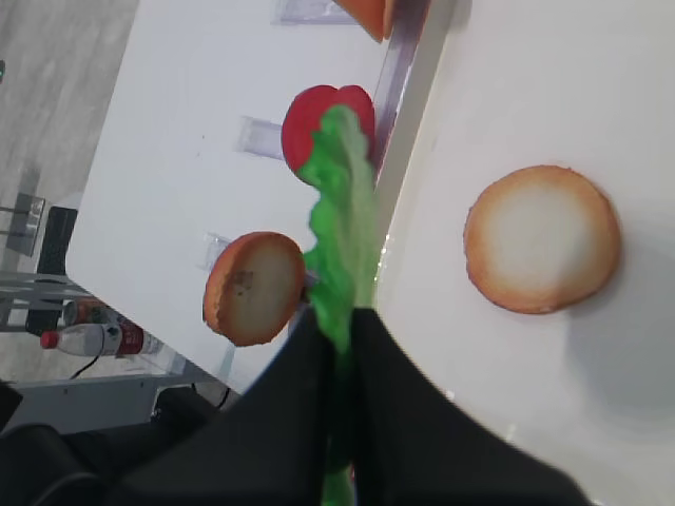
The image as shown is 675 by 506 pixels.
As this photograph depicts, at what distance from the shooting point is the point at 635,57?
329 millimetres

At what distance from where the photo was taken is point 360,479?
93 mm

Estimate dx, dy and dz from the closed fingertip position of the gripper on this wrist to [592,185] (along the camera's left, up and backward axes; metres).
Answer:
(-0.153, 0.057, -0.192)

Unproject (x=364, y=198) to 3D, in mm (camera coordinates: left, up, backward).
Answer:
(-6, 9, -126)

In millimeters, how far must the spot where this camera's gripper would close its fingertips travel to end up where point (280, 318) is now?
314

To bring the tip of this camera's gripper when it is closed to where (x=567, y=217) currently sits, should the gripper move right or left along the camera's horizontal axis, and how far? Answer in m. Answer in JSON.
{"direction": "right", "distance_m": 0.140}

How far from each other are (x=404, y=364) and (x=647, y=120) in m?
0.306

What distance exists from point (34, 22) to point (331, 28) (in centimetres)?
326.8

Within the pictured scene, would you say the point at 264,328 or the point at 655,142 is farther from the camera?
the point at 264,328

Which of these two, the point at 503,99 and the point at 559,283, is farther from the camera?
the point at 503,99

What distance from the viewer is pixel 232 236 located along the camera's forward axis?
522 millimetres

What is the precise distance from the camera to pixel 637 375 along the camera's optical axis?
1.002ft

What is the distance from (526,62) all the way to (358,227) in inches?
12.09

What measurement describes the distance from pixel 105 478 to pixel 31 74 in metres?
3.182

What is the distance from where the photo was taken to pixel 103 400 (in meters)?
0.965

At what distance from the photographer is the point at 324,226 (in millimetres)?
112

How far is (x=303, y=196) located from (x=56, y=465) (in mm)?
291

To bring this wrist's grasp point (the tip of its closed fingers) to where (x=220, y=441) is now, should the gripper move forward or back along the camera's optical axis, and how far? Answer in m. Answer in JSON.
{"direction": "back", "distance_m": 0.056}

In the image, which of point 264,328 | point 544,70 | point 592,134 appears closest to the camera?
point 592,134

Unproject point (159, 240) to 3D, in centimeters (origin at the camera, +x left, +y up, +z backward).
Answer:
(20.6, -0.5, -58.9)

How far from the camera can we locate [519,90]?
0.371 m

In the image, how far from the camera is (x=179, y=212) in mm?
576

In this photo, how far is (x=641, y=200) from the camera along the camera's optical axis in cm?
31.7

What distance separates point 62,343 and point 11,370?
6.084 feet

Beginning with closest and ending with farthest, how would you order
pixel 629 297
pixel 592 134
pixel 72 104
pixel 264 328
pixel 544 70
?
1. pixel 629 297
2. pixel 592 134
3. pixel 544 70
4. pixel 264 328
5. pixel 72 104

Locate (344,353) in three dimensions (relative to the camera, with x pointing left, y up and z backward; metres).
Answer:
(-0.001, -0.024, -0.103)

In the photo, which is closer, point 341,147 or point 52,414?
point 341,147
